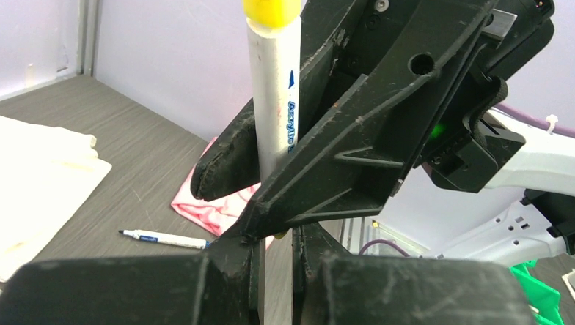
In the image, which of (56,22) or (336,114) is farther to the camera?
(56,22)

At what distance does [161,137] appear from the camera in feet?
2.246

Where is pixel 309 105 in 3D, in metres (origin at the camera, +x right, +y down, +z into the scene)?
(0.008, -0.022, 0.123)

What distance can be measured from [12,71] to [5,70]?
0.049 ft

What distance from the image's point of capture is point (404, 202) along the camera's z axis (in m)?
0.751

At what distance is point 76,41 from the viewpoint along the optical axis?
0.704m

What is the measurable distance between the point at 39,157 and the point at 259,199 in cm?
54.8

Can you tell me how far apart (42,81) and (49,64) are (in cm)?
4.1

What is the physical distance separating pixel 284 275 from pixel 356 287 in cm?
55.7

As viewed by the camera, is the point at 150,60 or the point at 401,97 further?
the point at 150,60

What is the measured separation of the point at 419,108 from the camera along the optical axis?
0.376ft

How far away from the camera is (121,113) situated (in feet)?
2.250

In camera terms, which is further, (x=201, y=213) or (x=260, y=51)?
(x=201, y=213)

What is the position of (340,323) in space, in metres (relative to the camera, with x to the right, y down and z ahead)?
(0.005, 0.016, 0.031)

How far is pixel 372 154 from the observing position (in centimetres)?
12.1

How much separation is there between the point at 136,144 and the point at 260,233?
0.619 m

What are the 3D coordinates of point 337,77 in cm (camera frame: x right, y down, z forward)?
(2.0, -3.4, 12.9)

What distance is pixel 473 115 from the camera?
209mm

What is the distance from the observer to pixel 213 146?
0.097 metres

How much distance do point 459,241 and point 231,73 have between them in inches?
21.03

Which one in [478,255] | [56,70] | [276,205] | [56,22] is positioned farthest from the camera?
[56,70]

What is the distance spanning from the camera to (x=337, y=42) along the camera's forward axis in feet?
0.401

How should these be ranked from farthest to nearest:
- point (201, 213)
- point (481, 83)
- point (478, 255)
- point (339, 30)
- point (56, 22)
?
point (56, 22), point (201, 213), point (478, 255), point (481, 83), point (339, 30)
